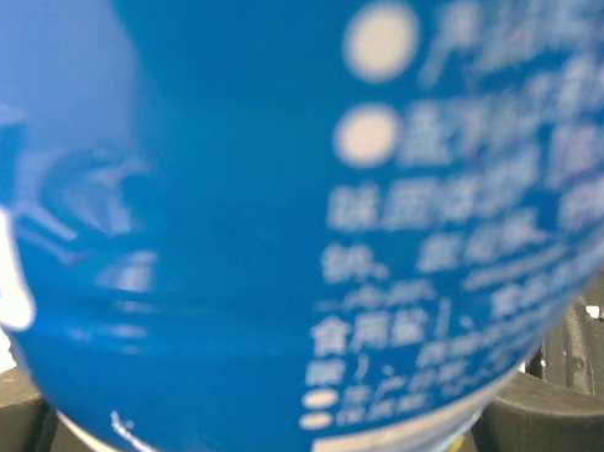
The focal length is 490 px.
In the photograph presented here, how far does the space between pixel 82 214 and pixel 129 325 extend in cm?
1.3

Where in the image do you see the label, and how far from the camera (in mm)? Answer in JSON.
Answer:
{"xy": [298, 188], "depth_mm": 45}

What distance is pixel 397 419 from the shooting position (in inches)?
2.45

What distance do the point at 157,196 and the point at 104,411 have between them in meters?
0.033

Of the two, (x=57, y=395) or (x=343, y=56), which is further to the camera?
(x=57, y=395)

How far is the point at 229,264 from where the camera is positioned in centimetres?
4.8

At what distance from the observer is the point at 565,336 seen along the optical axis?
0.206 metres

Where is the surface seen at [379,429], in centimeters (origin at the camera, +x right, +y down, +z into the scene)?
(1.0, 2.6, 6.2)

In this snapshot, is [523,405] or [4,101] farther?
[523,405]

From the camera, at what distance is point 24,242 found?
4.8cm

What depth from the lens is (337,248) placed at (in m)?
0.048

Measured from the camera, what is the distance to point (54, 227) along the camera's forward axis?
0.047 meters

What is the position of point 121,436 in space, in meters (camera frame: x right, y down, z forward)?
(-0.024, 0.028, 0.063)

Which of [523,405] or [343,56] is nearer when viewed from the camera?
[343,56]

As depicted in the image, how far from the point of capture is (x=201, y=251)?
4.7cm

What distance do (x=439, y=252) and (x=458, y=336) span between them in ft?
0.043

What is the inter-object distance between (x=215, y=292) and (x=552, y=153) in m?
0.037

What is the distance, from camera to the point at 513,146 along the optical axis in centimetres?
4.8
